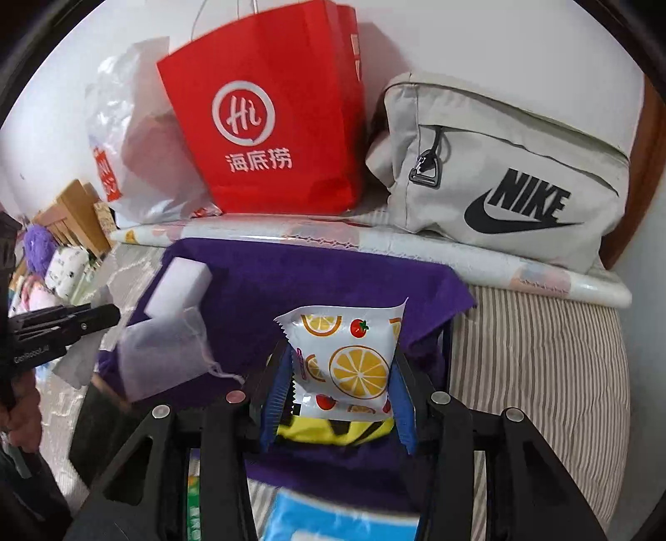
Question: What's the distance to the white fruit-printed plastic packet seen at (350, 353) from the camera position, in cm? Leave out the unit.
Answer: 10.3

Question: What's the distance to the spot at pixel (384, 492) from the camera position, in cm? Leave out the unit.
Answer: 12.6

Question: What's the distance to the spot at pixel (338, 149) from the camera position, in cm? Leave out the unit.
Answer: 25.4

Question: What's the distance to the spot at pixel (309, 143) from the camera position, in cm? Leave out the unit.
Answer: 25.1

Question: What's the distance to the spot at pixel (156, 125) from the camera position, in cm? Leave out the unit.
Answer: 25.0

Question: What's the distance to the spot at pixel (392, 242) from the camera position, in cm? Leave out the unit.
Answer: 24.8

